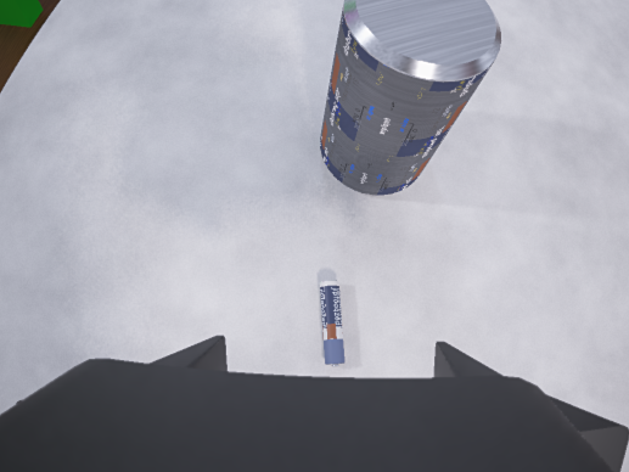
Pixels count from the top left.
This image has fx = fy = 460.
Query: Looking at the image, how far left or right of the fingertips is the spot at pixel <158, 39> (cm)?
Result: 13 cm to the left.
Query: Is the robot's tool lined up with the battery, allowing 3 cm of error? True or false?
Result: True.
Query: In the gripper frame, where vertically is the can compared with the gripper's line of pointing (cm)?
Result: 10 cm up.
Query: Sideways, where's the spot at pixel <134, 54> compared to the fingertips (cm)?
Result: 15 cm to the left.
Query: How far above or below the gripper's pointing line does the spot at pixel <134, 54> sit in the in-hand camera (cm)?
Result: 15 cm up.
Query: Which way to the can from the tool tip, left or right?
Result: Right.
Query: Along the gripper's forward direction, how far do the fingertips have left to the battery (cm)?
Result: 8 cm.
